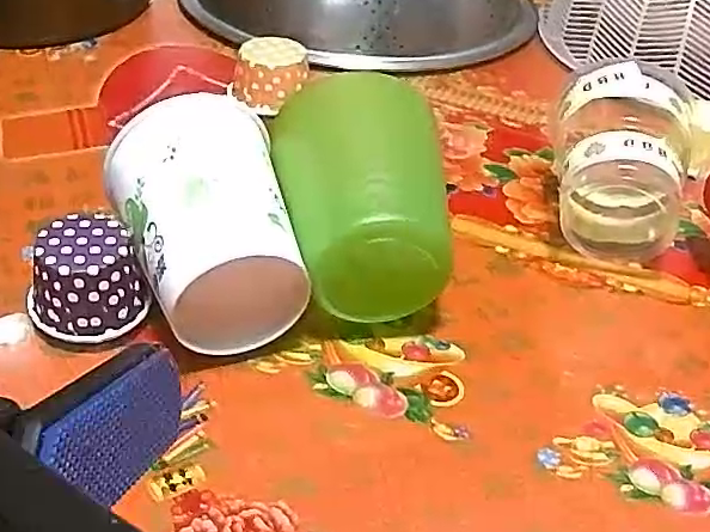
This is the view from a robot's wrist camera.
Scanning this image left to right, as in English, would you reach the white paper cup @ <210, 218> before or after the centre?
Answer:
Before.
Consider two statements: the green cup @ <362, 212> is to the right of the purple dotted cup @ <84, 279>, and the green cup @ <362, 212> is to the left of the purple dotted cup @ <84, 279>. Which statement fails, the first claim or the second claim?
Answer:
The second claim.
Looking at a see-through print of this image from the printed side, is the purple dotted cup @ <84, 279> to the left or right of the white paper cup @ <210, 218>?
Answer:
Left.
